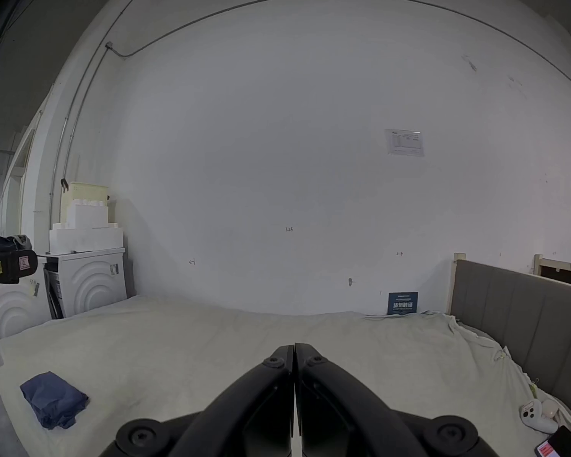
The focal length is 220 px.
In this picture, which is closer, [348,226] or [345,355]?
[345,355]

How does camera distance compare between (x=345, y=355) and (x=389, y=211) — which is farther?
(x=389, y=211)

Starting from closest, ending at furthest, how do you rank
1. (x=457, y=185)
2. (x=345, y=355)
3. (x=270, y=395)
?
(x=270, y=395)
(x=345, y=355)
(x=457, y=185)

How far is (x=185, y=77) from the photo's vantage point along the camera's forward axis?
142.0 centimetres

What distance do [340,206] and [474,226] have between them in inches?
33.31

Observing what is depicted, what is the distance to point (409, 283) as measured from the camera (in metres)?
1.06

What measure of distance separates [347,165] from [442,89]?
93.8 cm

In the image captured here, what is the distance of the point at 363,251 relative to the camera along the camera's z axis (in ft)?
3.67

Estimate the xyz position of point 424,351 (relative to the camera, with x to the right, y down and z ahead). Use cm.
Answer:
(49.5, 42.8, 58.1)

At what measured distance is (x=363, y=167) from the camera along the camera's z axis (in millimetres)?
1135

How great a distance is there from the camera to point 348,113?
1.16m

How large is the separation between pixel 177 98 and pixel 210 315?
1.62m

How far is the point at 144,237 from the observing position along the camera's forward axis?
4.747 ft

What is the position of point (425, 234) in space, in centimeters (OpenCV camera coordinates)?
(77.5, 1.4, 104.9)

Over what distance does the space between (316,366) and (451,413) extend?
0.57 meters

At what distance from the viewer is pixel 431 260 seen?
1.03 metres

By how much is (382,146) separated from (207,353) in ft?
4.33

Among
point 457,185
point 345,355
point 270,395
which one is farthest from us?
point 457,185

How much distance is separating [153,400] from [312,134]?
138.0 cm

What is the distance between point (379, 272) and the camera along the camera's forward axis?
109.6 centimetres

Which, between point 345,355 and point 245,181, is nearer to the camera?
point 345,355

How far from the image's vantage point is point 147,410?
33.8 centimetres

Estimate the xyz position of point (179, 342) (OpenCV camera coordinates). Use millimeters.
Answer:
(-435, 443, 728)
